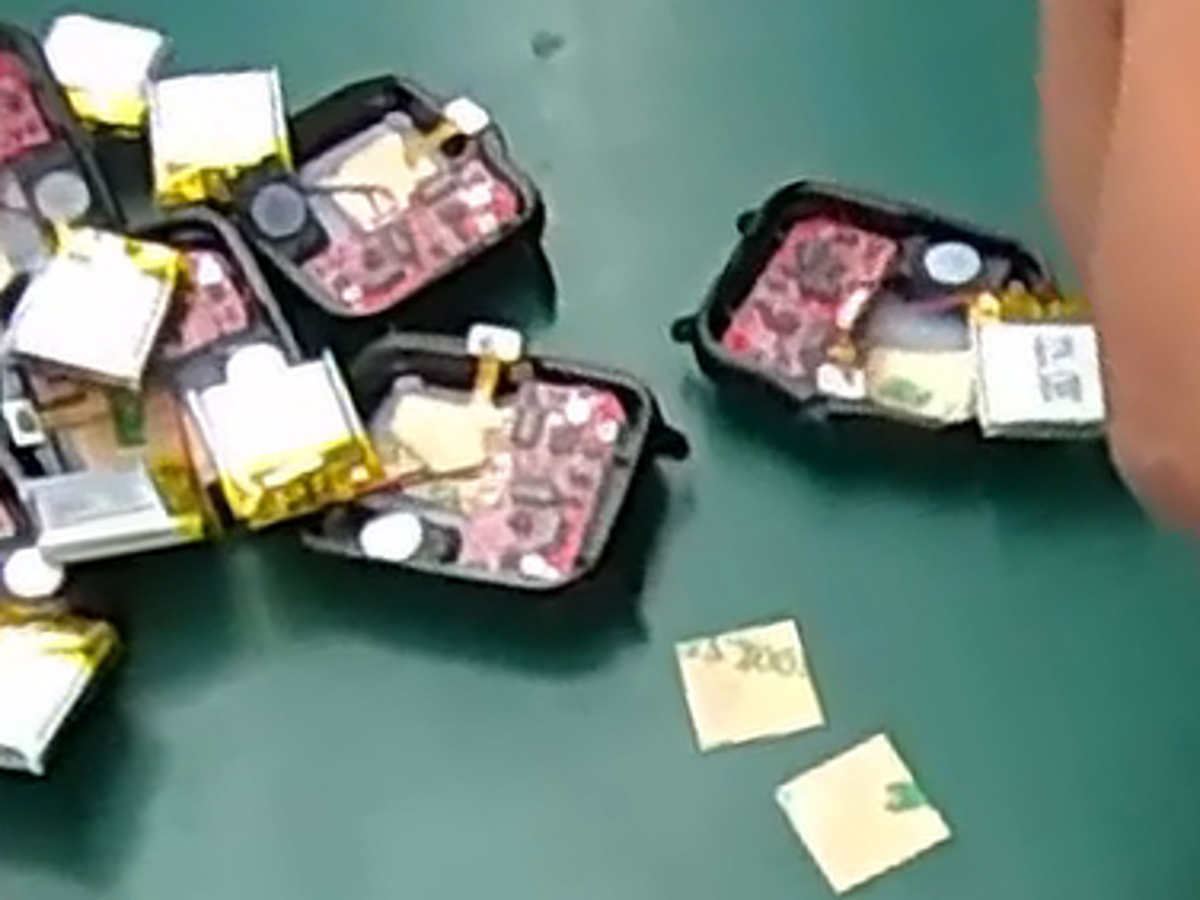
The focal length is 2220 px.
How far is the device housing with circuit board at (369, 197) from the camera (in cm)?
32.1
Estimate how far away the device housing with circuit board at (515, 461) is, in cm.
28.8
